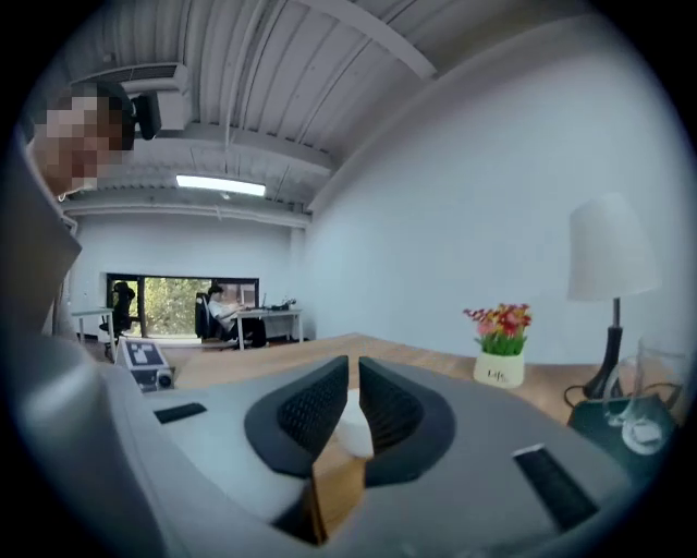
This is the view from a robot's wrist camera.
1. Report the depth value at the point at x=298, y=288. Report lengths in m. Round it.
3.51 m
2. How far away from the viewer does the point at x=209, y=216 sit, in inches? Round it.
109 in
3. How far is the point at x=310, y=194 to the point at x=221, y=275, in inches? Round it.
102 in
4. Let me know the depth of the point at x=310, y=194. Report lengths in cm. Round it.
325 cm
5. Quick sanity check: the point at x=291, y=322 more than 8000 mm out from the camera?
No
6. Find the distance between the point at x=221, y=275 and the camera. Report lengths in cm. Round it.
301 cm
